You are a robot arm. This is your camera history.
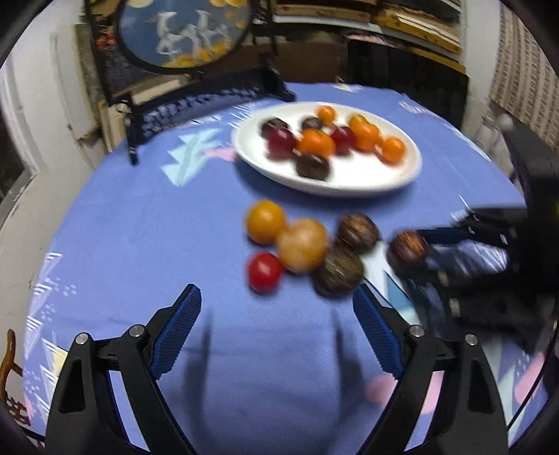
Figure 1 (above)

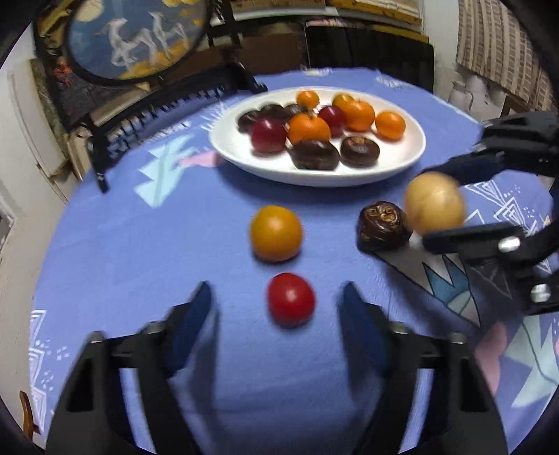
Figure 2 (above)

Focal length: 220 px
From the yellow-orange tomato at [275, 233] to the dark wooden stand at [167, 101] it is 389 mm.
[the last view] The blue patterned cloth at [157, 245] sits 175 mm from the camera.
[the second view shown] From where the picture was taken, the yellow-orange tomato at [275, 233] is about 132 mm away.
